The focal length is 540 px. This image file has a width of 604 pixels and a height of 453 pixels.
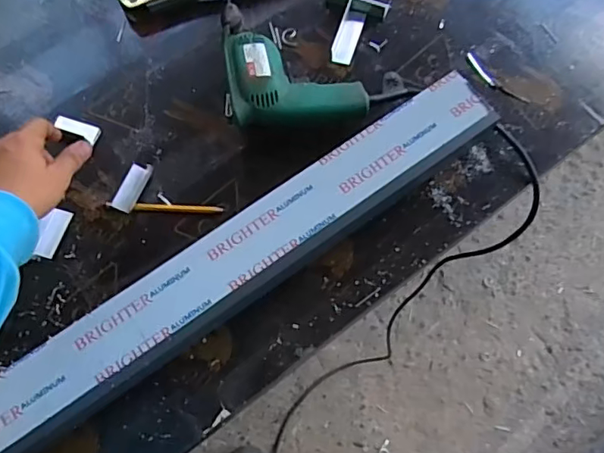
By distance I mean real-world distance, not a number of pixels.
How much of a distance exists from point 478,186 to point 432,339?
781 mm

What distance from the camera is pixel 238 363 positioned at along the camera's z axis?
0.570m

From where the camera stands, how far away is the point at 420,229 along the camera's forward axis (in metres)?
0.619

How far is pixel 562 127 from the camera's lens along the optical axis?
2.156ft

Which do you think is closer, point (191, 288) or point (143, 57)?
point (191, 288)

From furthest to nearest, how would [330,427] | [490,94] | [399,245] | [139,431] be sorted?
1. [330,427]
2. [490,94]
3. [399,245]
4. [139,431]

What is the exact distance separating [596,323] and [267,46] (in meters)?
1.144

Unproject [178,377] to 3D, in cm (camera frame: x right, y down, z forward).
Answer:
(-13.1, 16.0, 56.2)

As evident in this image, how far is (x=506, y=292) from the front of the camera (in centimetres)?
137.8

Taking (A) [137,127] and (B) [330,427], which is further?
(B) [330,427]

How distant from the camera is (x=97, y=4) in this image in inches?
28.04

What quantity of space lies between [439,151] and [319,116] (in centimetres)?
14.0

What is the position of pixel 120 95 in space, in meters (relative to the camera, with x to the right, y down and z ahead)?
(-0.231, -0.167, 0.672)

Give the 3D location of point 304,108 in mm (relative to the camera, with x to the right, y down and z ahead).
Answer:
(2, -134, 610)

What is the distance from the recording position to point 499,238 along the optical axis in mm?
1404

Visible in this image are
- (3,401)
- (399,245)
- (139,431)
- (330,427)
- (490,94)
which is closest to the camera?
(3,401)

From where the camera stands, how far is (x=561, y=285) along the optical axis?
1383 mm

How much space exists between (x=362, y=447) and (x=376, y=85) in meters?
0.896

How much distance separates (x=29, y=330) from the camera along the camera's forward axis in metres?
0.576

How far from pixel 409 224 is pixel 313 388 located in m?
0.792

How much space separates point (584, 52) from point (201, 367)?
2.012 ft

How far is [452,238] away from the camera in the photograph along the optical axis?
61.6cm

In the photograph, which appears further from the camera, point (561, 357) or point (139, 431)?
point (561, 357)
